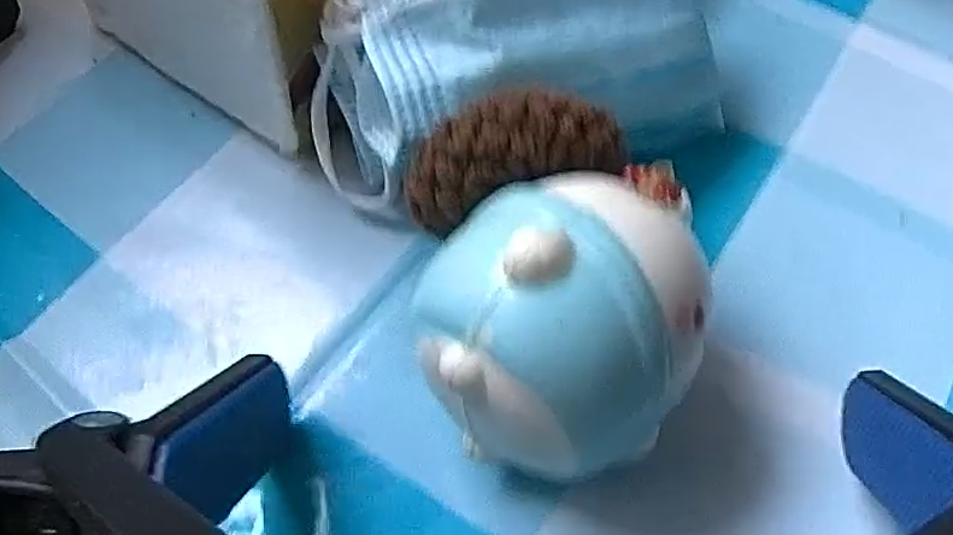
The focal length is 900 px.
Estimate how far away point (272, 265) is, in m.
0.179
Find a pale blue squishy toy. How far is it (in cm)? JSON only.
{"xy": [560, 313], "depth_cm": 12.4}
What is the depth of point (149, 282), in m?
0.174
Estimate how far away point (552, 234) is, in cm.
12.7
